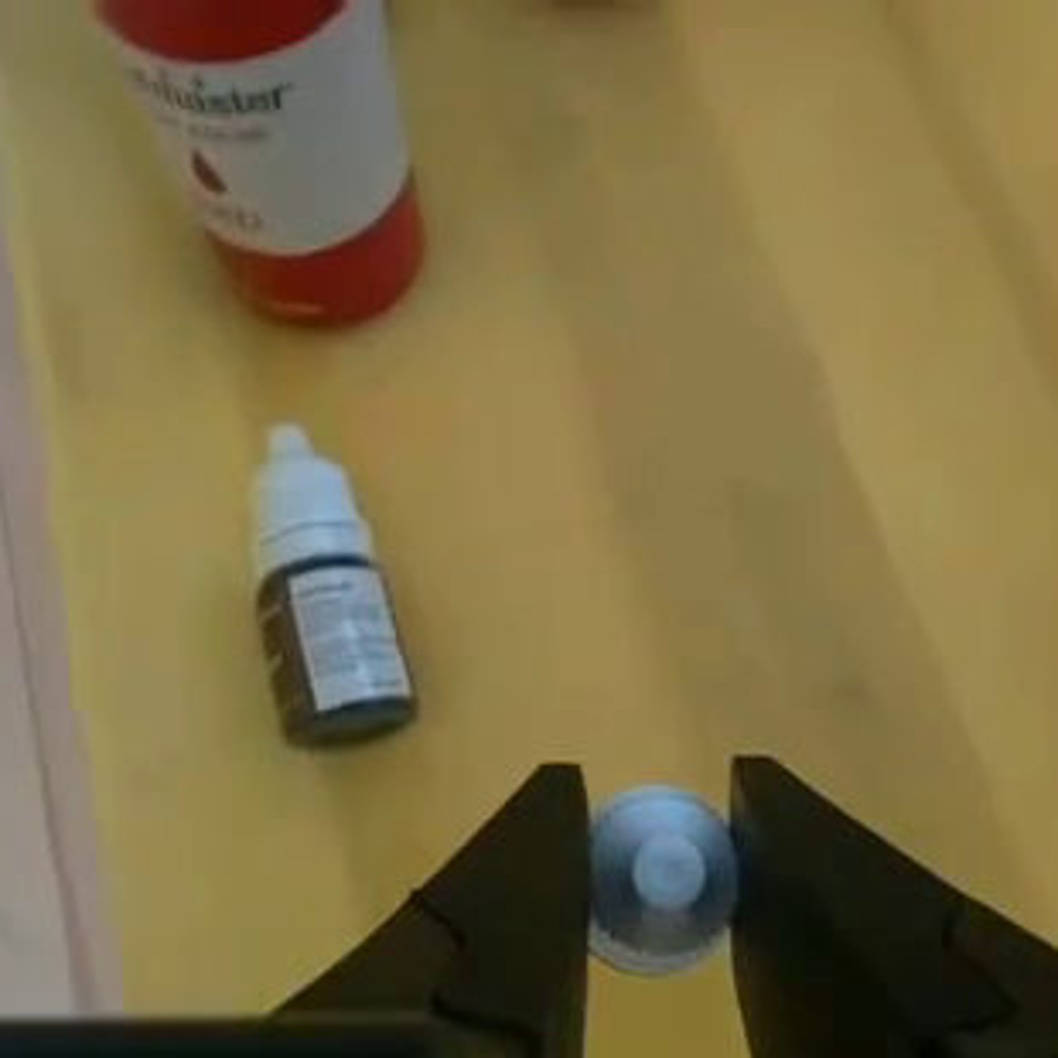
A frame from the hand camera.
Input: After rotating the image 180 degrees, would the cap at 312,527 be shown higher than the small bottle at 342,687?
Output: No.
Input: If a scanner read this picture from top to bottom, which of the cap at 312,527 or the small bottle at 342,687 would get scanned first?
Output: The cap.
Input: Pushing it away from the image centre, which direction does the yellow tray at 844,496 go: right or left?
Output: Right.
